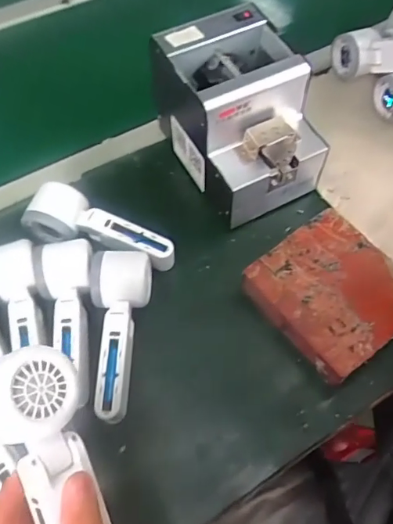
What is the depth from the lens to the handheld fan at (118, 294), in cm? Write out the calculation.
Opposite edges: (118, 251), (118, 422)
Real size parallel to the image plane: about 16.8 cm
Size in pixels = 422 - 251 = 171 px
Focal length: about 470 px
Distance = focal length * real size / size in pixels = 470 * 16.8 / 171 = 46.2 cm
